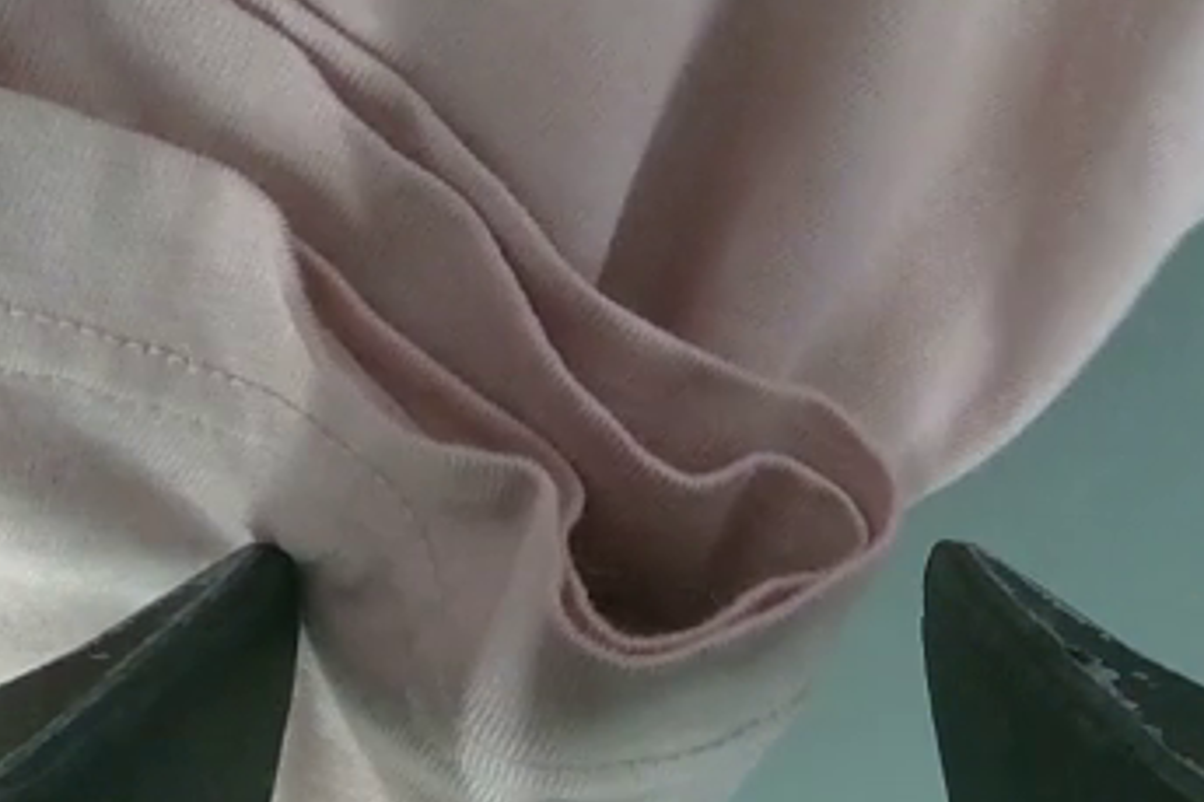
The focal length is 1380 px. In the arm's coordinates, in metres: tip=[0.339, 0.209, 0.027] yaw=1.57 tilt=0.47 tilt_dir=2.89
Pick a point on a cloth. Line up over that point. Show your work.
Cloth: pixel (491, 75)
Where the gripper would land: (609, 572)
Error right in the image ~ -0.010 m
Error up in the image ~ 0.053 m
Image right, in the arm's axes = (cos(yaw), sin(yaw)) = (cos(1.57), sin(1.57)) = (0.001, 1.000)
Image up, in the arm's axes = (-sin(yaw), cos(yaw)) = (-1.000, 0.001)
Move = error right * image right + error up * image up = -0.010 * (0.001, 1.000) + 0.053 * (-1.000, 0.001) = (-0.053, -0.010) m
New position = tip + move = (0.339, 0.209) + (-0.053, -0.010) = (0.286, 0.199) m
Length of the move = sqrt((-0.053)**2 + (-0.010)**2) = 0.054 m
Lined up before moving (within 0.02 m)? 0.054 >= 0.02, so no
